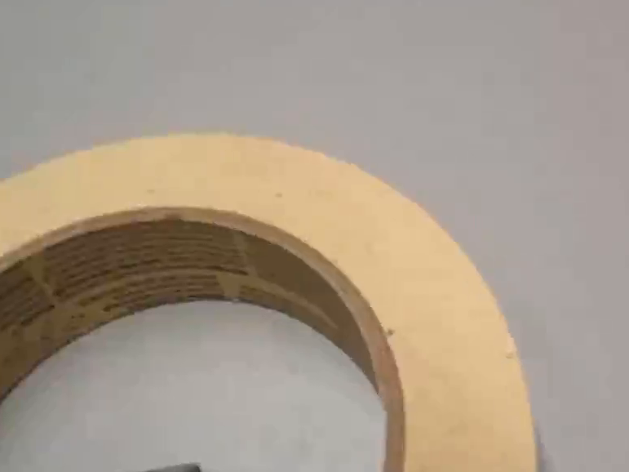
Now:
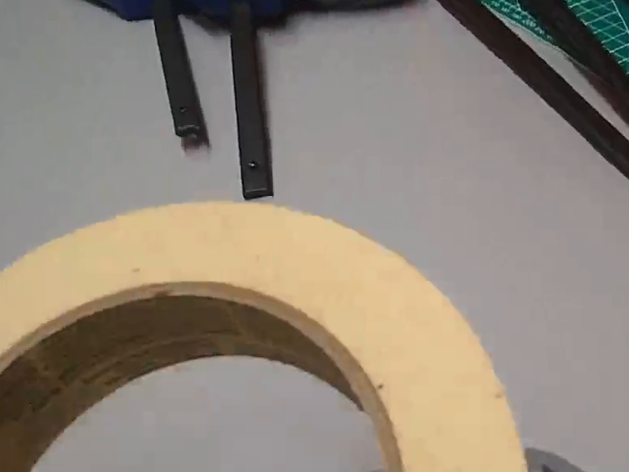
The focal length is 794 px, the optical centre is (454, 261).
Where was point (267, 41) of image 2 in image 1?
out of view
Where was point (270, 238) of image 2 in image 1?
moved
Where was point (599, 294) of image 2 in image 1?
out of view
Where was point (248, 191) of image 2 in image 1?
out of view
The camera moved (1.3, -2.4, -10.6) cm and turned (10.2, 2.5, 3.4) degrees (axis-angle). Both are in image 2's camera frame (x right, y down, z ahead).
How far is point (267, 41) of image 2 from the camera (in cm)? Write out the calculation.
In image 1: out of view, so can't triangulate
Depth ≈ 43.1 cm
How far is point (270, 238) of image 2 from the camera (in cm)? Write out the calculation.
In image 1: it moved, so can't triangulate
Depth ≈ 13.1 cm
